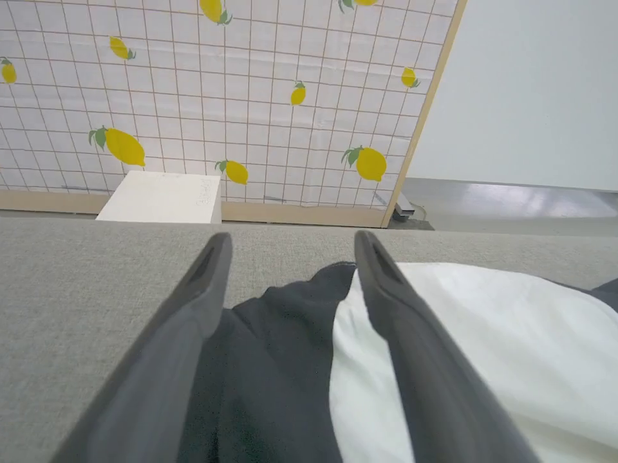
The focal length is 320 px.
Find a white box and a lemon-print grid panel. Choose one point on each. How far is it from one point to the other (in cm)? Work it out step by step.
White box: pixel (159, 196), depth ≈ 71.5 cm
Lemon-print grid panel: pixel (159, 77), depth ≈ 65.6 cm
Difference in the image plane ≈ 24.4 cm
Depth difference = 71.5 - 65.6 = 5.9 cm
Straight-line distance = √(difference in the image plane² + depth difference²) = √(24.4² + 5.9²) = 25.1 cm
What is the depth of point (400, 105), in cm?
71.4
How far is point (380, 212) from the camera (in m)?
0.89
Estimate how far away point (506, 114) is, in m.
0.93
